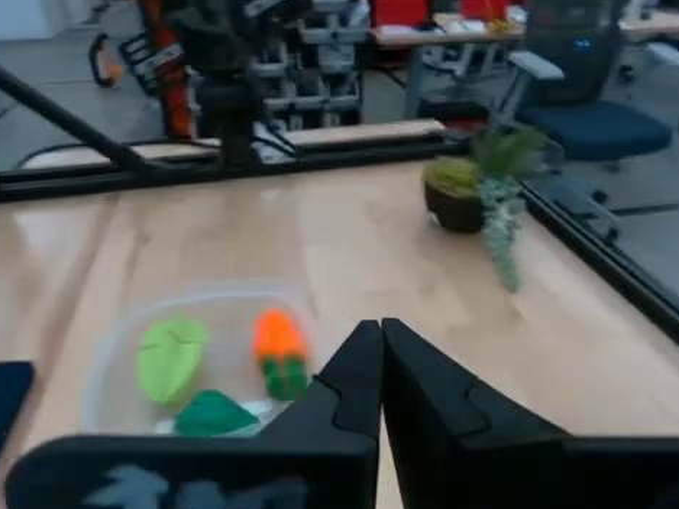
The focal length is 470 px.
Prompt: Could you work out the distance between the surface at (649, 220) and the surface at (511, 114)?
Response: about 34.7 inches

Prompt: What's the distance from my viewpoint to the surface at (222, 181)?
Response: about 27.4 inches

Prompt: If you measured straight from the surface at (430, 438) to the surface at (672, 376) with a ruler, what would you get?
Response: about 16.2 inches

Prompt: Distance from camera: which is greater, the surface at (649, 220) or the surface at (430, 438)?
Response: the surface at (649, 220)

Prompt: Find the real distance, not the image one, between the surface at (55, 381) and the surface at (436, 94).
Response: about 120.5 inches

Prompt: Camera distance of the surface at (436, 94)?
Response: about 121.3 inches

Prompt: Quick sanity check: the surface at (55, 381) more than 30 inches out from the camera?
Response: no

Prompt: checking depth order, the surface at (511, 114) or the surface at (672, 376) nearer the camera?
Response: the surface at (672, 376)

